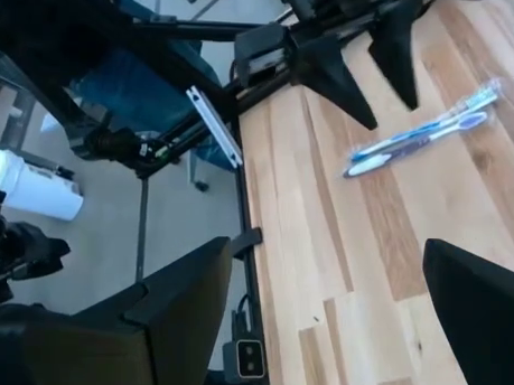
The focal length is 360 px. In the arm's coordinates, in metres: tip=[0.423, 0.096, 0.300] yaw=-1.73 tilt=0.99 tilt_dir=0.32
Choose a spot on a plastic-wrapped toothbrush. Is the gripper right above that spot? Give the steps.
Plastic-wrapped toothbrush: pixel (470, 104)
Going straight down, the gripper lands at: (498, 336)
Error right in the picture: about 0.031 m, after correcting for the viewing angle (in raw pixels, the point is left of the landing spot)
Error up in the picture: about 0.247 m
Picture right, in the arm's axes = (cos(yaw), sin(yaw)) = (cos(-1.73), sin(-1.73)) = (-0.159, -0.987)
Picture up, in the arm's axes = (-sin(yaw), cos(yaw)) = (0.987, -0.159)
Move = error right * picture right + error up * picture up = 0.031 * (-0.159, -0.987) + 0.247 * (0.987, -0.159) = (0.239, -0.070) m
New position = tip + move = (0.423, 0.096) + (0.239, -0.070) = (0.662, 0.026) m
Distance to move = sqrt(0.239^2 + (-0.070)^2) = 0.249 m
Lined up (within 0.02 m)? 0.249 >= 0.02, so no
